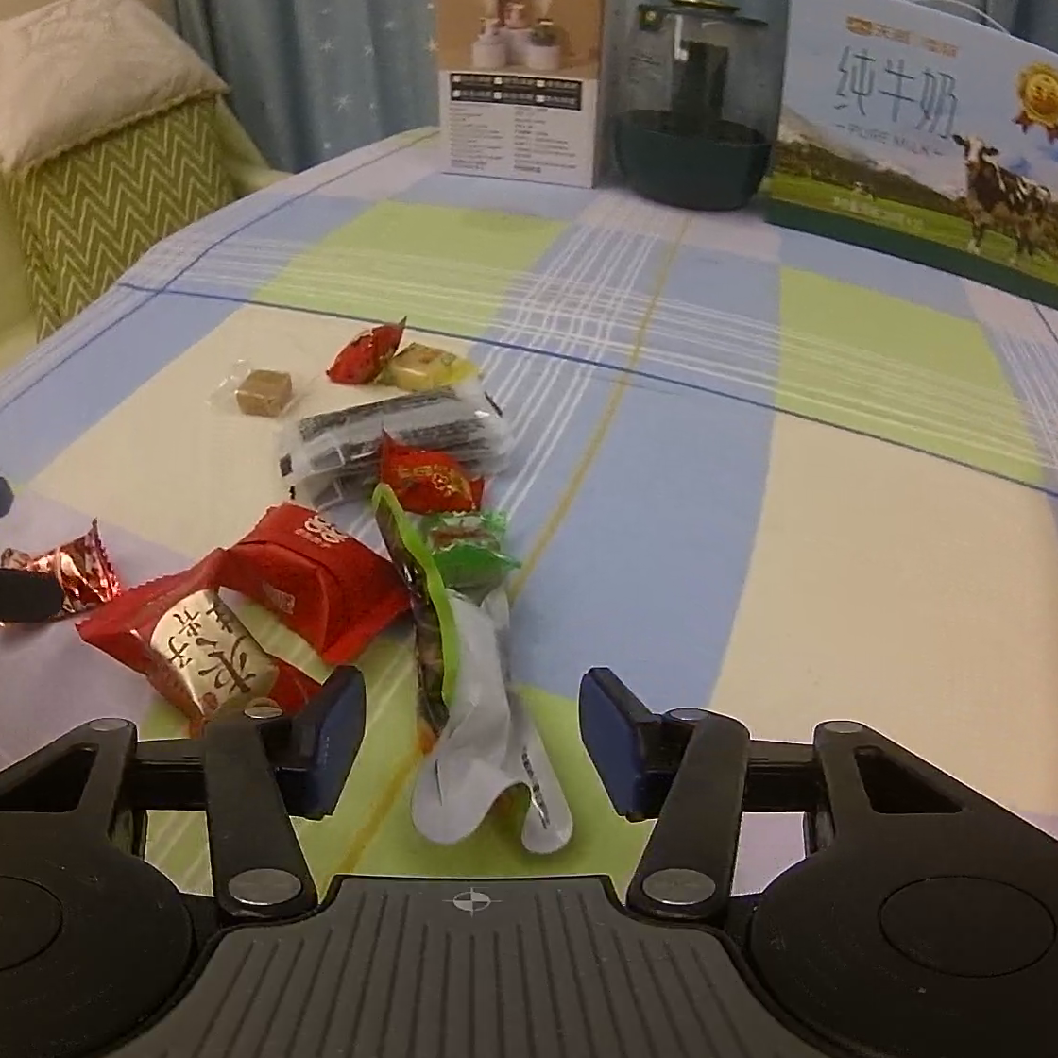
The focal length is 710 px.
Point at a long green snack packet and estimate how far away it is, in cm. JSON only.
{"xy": [464, 645], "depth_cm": 15.2}
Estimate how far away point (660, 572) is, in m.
0.234
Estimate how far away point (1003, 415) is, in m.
0.296
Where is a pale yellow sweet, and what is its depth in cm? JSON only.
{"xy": [421, 366], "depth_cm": 31.1}
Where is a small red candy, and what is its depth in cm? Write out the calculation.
Position in the image: (365, 357)
Edges: (346, 384), (387, 323)
Span in the image = √((387 - 346)² + (384 - 323)²) = 73 px
True span ≈ 3.4 cm
Depth = focal length · true span / span in the image = 710 · 3.4 / 73 = 33.1 cm
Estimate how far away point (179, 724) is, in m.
0.193
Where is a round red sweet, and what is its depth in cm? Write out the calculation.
Position in the image: (431, 475)
Edges: (377, 468), (482, 498)
Span in the image = √((482 - 377)² + (498 - 468)²) = 109 px
True span ≈ 3.8 cm
Depth = focal length · true span / span in the image = 710 · 3.8 / 109 = 24.8 cm
